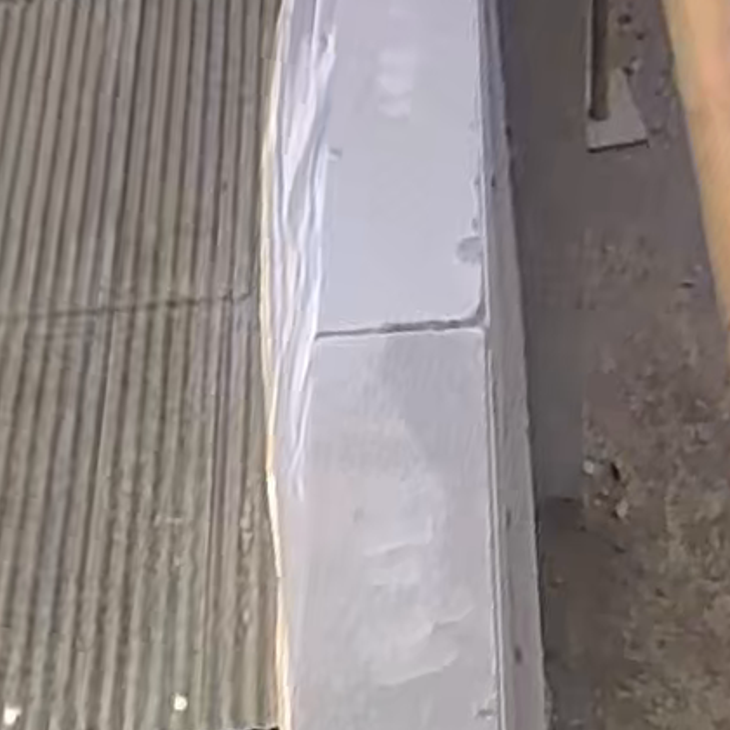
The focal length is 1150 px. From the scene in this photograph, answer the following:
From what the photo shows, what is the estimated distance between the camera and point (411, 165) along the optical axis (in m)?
0.83

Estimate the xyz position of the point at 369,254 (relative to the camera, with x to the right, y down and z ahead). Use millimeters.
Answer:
(6, -77, 880)

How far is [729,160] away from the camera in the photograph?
81.0 cm

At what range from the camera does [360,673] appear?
54.3 centimetres

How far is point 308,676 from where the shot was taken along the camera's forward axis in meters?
0.54

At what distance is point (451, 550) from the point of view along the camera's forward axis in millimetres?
583

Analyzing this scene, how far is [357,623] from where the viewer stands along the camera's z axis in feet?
1.85

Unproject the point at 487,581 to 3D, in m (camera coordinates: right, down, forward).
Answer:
(0.060, 0.108, 0.569)

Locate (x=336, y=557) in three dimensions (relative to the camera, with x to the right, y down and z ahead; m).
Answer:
(-0.015, 0.098, 0.590)

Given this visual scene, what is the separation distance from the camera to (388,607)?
0.57 meters

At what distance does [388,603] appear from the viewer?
56.9 cm

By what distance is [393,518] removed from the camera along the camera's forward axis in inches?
23.70
